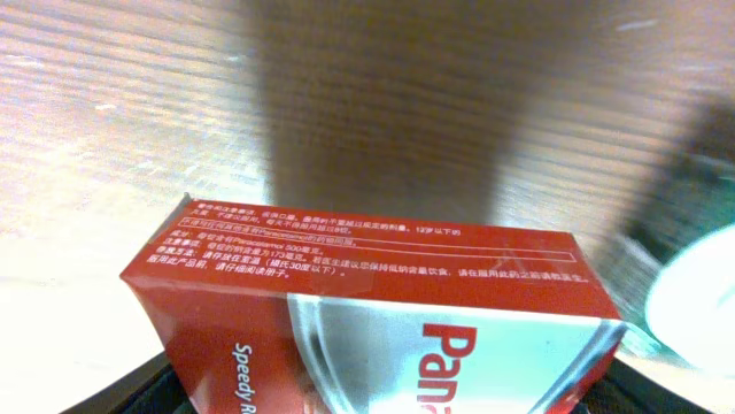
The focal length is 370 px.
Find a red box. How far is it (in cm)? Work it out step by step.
Position in the image: (327, 312)
Opposite edges: (139, 298), (616, 345)
Apparent span = sqrt((616 - 139)**2 + (345 - 298)**2) = 479 px
Real span ~ 7.6 cm
Depth = focal length * real span / apparent span = 370 * 7.6 / 479 = 5.9 cm
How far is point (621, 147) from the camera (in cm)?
11.2
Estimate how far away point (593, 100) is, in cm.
10.5
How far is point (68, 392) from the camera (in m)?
0.194
